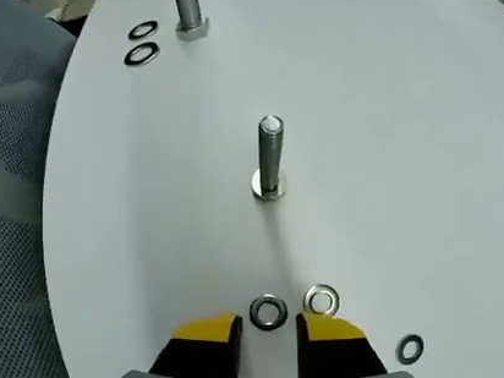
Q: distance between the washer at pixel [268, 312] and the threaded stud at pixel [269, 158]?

80 mm.

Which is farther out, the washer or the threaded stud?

The washer.

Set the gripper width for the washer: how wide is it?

21 mm.

